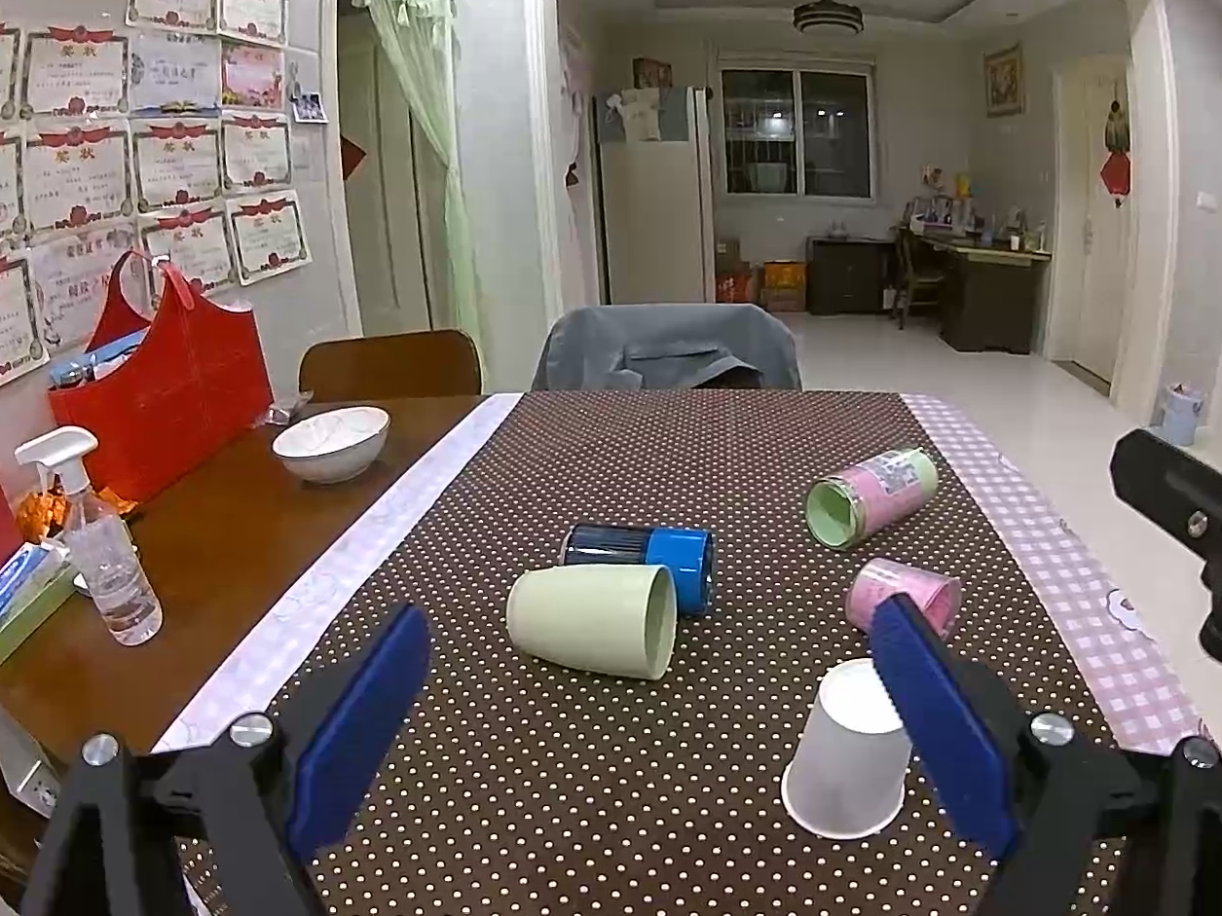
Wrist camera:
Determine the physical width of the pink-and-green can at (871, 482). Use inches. Approximately 2.5in.
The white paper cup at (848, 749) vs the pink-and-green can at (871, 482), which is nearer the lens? The white paper cup.
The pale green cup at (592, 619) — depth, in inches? Approximately 14.5in.
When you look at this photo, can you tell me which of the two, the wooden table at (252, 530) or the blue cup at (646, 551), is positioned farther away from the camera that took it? The wooden table.
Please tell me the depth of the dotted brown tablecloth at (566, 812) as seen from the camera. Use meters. Approximately 0.290m.
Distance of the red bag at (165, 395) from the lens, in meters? Approximately 0.704m.
